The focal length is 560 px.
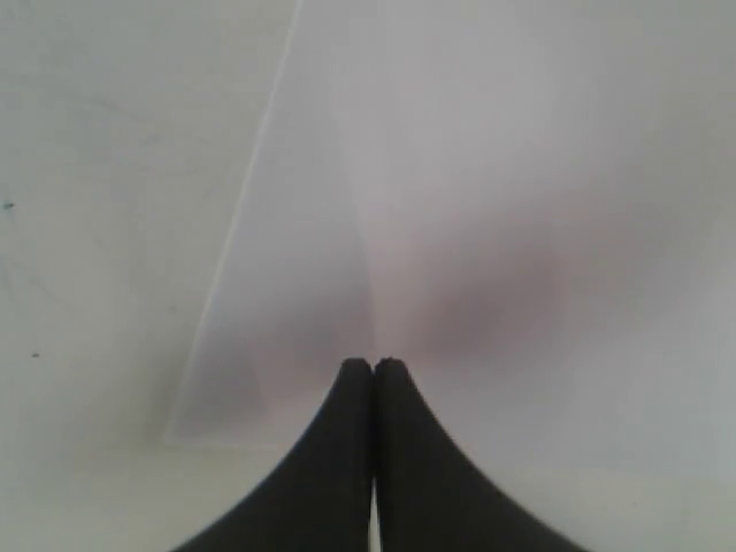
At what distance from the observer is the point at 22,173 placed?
0.103 m

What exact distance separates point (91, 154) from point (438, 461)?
0.084 m

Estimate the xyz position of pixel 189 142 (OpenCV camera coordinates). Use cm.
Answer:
(-3.7, -2.2, 11.8)

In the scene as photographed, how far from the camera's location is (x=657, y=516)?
0.743 feet

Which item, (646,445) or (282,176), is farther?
(646,445)

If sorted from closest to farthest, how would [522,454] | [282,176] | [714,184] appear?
[282,176]
[522,454]
[714,184]

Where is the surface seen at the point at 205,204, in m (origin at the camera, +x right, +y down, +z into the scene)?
(-0.034, -0.010, 0.121)

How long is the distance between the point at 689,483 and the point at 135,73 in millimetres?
256

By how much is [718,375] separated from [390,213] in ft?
0.596

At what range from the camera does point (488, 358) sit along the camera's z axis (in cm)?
16.9

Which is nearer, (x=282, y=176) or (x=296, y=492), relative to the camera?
(x=296, y=492)

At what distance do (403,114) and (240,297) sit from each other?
0.061 meters

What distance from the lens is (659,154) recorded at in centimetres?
20.3

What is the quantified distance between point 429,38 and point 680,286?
14.4cm

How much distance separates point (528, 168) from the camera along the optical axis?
0.558 feet

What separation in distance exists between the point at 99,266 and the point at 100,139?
0.024m

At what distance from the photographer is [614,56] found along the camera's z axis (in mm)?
184

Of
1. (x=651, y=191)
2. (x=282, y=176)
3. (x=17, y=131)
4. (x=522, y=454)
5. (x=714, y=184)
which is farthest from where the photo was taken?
(x=714, y=184)

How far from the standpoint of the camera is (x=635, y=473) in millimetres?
215

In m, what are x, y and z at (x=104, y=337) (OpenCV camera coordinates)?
(-0.052, 0.017, 0.113)

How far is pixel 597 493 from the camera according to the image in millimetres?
203

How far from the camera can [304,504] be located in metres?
0.068

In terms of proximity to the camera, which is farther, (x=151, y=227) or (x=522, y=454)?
(x=522, y=454)
